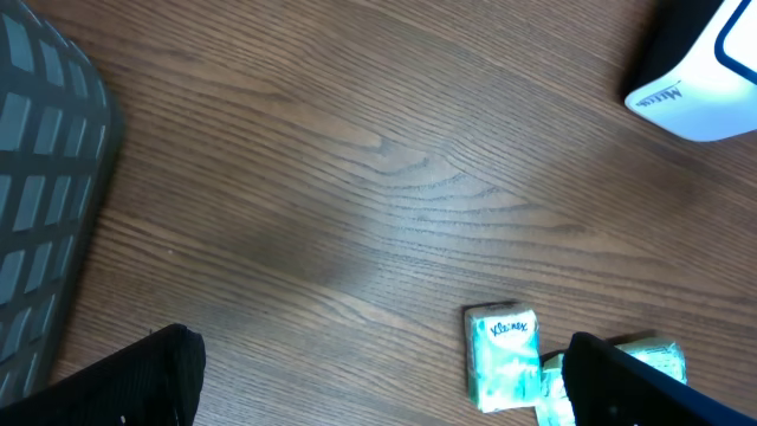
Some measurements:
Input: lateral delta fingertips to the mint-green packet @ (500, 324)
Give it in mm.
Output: 90 millimeters right.
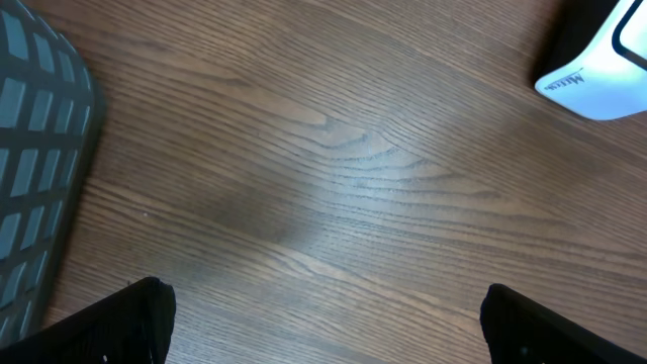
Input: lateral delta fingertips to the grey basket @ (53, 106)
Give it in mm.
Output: 153 millimeters left.
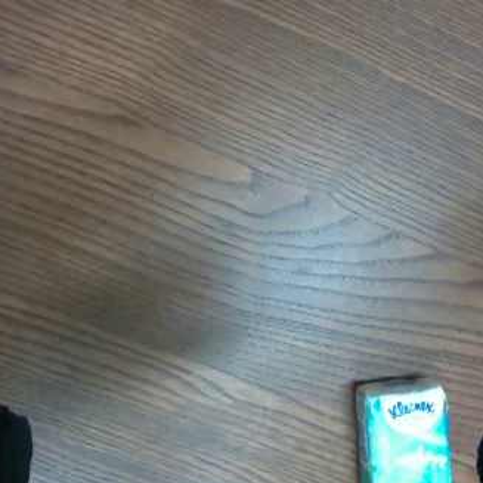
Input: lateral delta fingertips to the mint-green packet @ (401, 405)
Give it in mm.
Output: 90 millimeters right.
